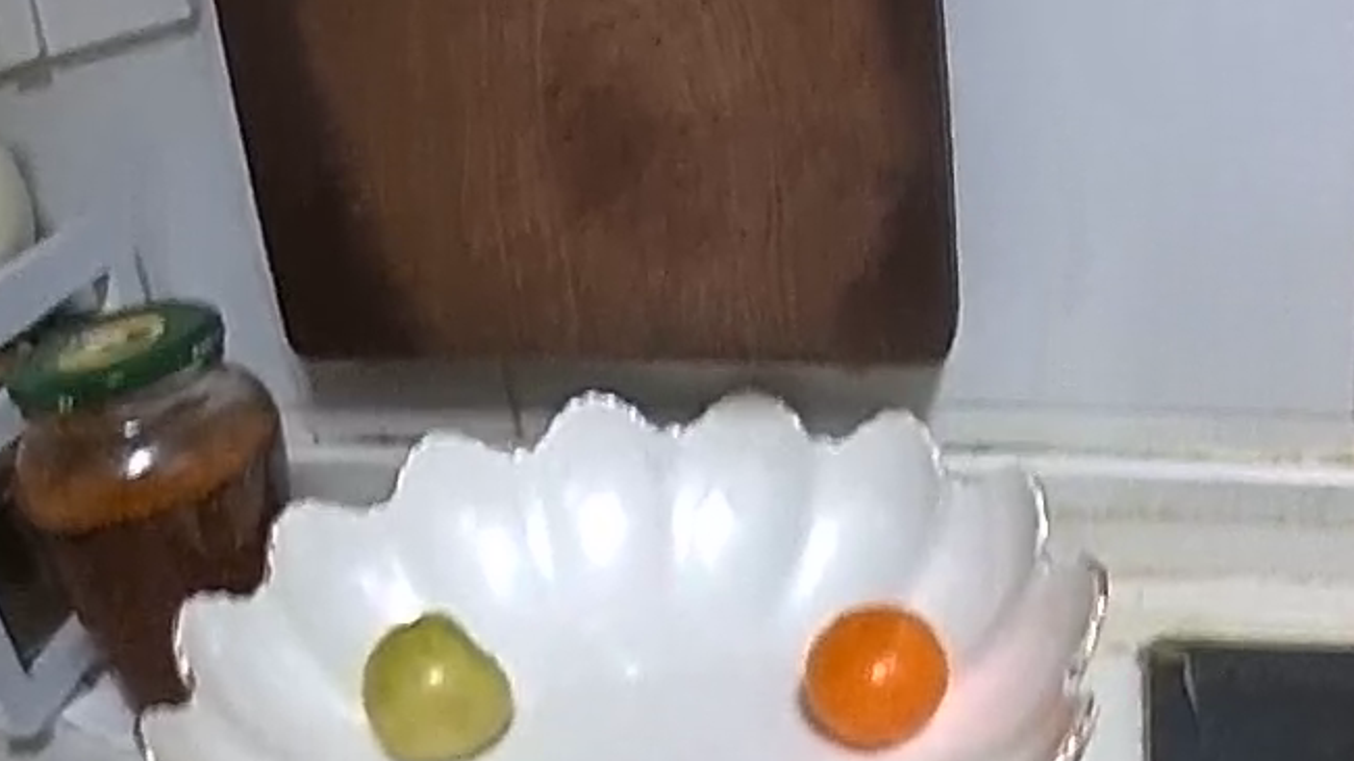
Input: If a reach ended at the yellow-green fruit seen at 432,689 instead of the orange fruit seen at 871,689, which way must the arm go to fix it, right or left?
Output: right
Input: Scanning the image like a line of English text, which would you come to first, the orange fruit seen at 871,689 or the yellow-green fruit seen at 432,689?
Output: the yellow-green fruit
